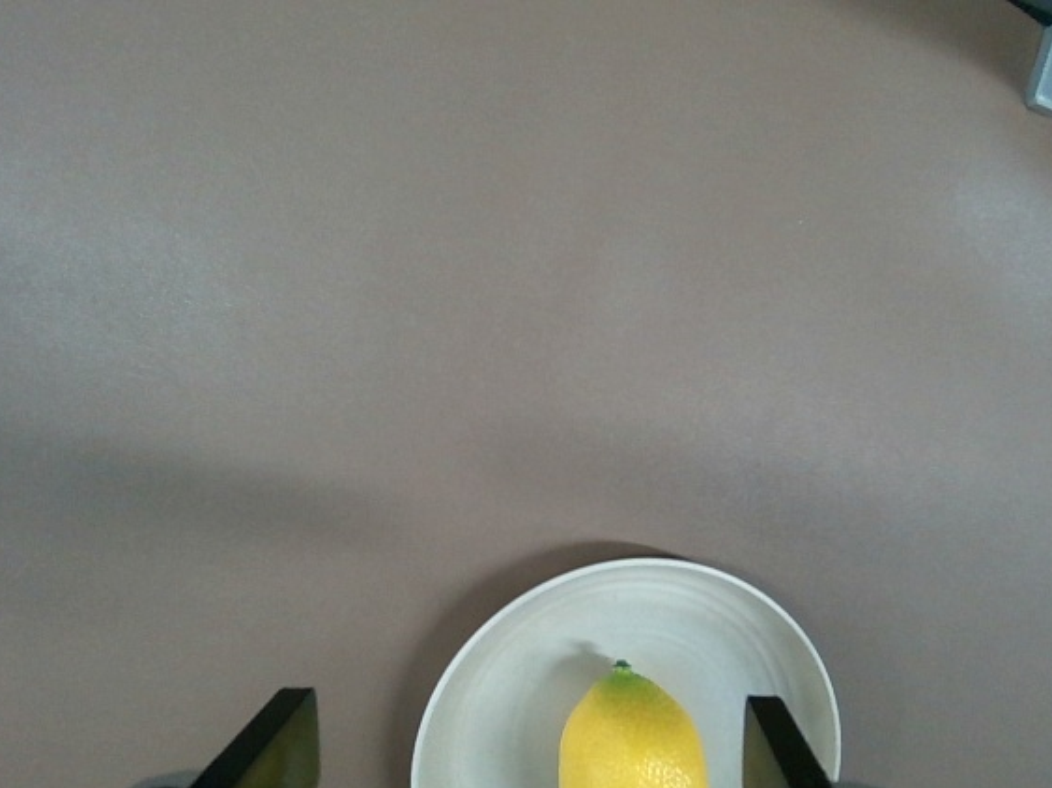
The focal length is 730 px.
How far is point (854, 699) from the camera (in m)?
0.365
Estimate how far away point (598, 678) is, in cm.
33.2
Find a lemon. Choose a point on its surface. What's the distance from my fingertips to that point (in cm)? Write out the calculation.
Where the fingertips would meet: pixel (532, 729), depth ≈ 16.4 cm
Lemon: pixel (632, 777), depth ≈ 27.8 cm
Ahead = object depth - fingertip depth = 27.8 - 16.4 = 11.4 cm
Right of the fingertips ≈ 3.1 cm
Down from the fingertips ≈ 6.2 cm
Distance = sqrt(ahead^2 + right^2 + down^2) = sqrt(11.4^2 + 3.1^2 + 6.2^2) = 13.3 cm
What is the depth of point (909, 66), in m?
0.338
